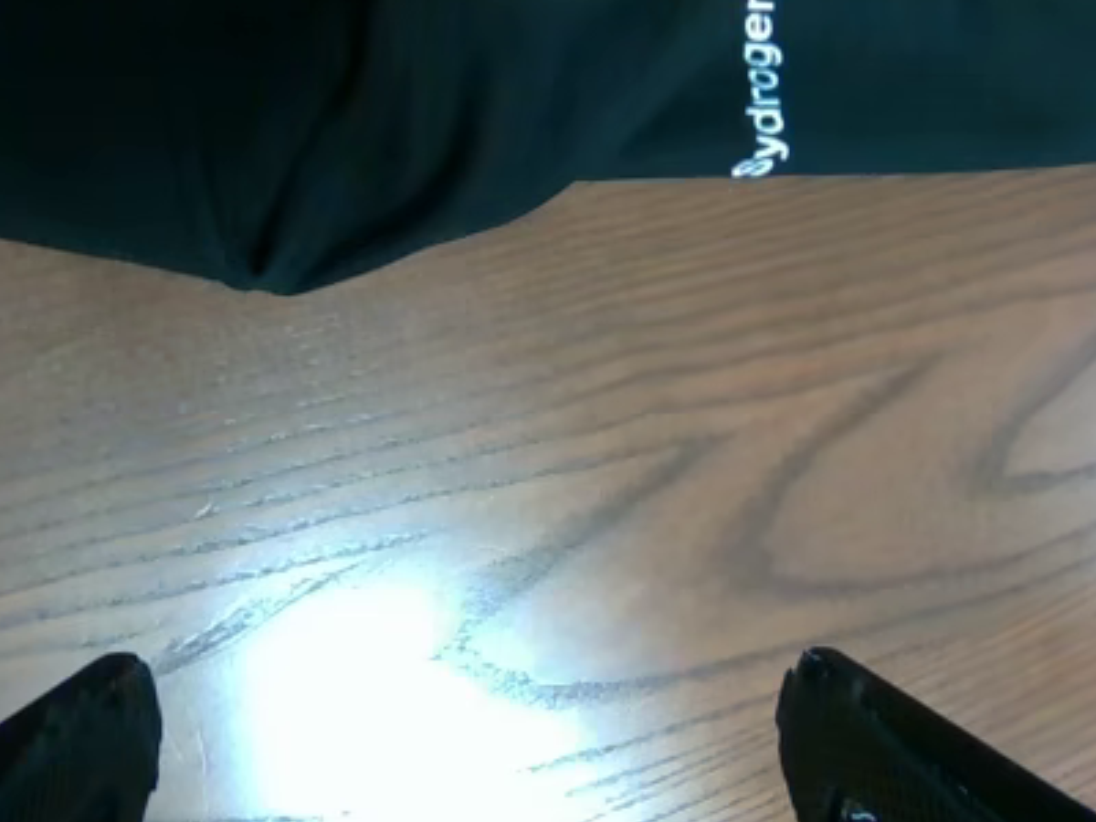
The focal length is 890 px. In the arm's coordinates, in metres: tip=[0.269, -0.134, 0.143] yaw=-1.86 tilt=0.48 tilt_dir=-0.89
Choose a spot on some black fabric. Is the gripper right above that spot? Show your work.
Black fabric: pixel (250, 83)
Spot straight below the gripper: (312, 468)
Gap right in the picture ≈ -0.017 m
Gap up in the picture ≈ 0.096 m
Picture right, in the arm's axes = (cos(yaw), sin(yaw)) = (cos(-1.86), sin(-1.86)) = (-0.285, -0.958)
Picture up, in the arm's axes = (-sin(yaw), cos(yaw)) = (0.958, -0.285)
Move = gap right * picture right + gap up * picture up = -0.017 * (-0.285, -0.958) + 0.096 * (0.958, -0.285) = (0.097, -0.011) m
Goal = tip + move = (0.269, -0.134) + (0.097, -0.011) = (0.366, -0.145) m
Length of the move = sqrt(0.097^2 + (-0.011)^2) = 0.098 m
Lined up (within 0.02 m)? 0.098 >= 0.02, so no
